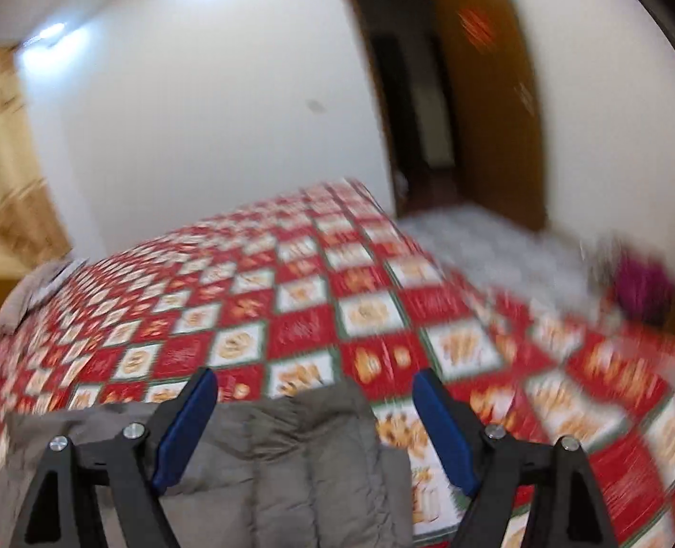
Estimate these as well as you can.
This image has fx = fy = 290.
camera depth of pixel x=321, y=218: 30.3 inches.
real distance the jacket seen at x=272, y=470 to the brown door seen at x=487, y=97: 91.4 inches.
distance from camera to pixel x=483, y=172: 80.3 inches.
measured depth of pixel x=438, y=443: 3.3 inches.
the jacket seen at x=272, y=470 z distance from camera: 7.1 inches.
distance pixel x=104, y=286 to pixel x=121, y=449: 40.5 inches.
